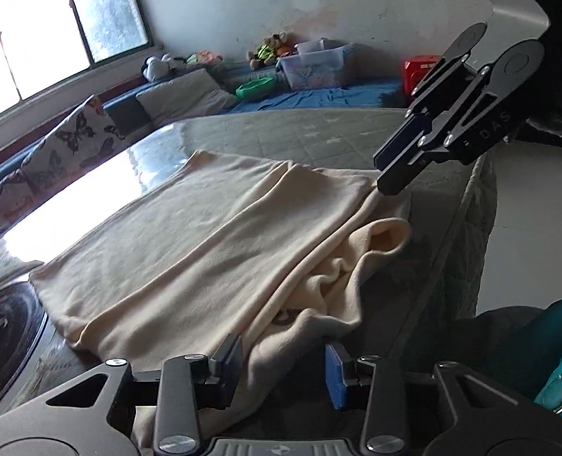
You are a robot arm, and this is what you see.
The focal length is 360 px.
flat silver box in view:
N
cream garment in view:
Y
the surface at column 127, row 78 depth from viewpoint (centimetres):
259
